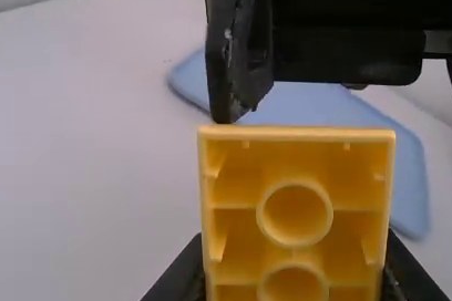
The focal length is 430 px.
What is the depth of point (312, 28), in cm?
14.8
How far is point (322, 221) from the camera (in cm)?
7.4
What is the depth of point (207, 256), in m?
0.076
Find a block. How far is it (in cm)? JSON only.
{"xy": [297, 244], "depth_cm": 7.4}
